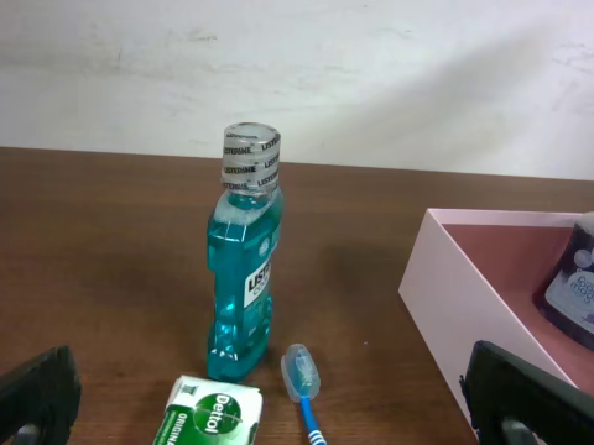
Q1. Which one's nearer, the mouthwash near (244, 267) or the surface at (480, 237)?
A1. Pretty sure it's the mouthwash near (244, 267).

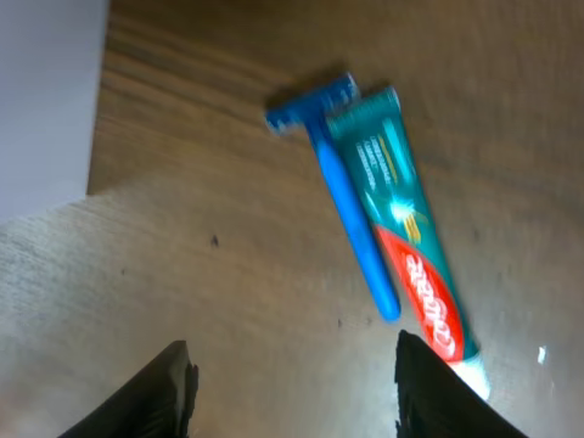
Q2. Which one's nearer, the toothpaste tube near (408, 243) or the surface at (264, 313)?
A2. Pretty sure it's the toothpaste tube near (408, 243).

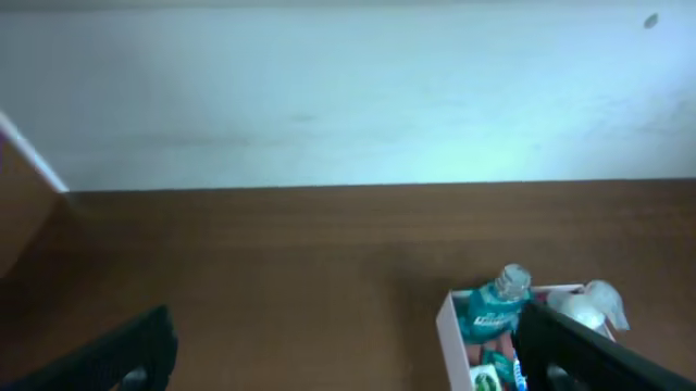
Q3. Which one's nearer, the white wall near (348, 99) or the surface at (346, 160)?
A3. Pretty sure it's the white wall near (348, 99).

